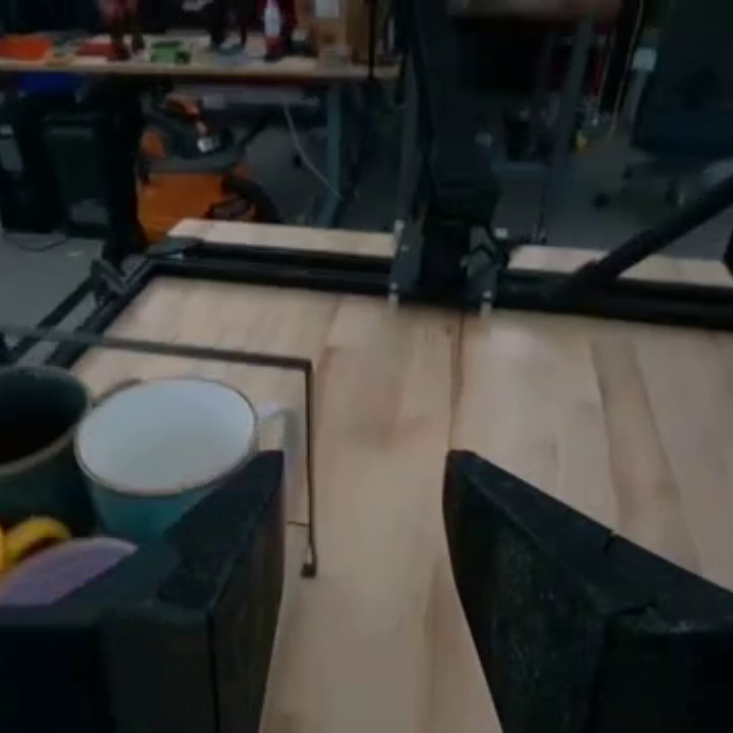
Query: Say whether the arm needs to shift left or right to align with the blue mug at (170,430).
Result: left
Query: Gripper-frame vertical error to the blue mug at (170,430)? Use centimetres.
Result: down: 10.1 cm
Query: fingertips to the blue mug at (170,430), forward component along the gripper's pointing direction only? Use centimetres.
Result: about 23.8 cm
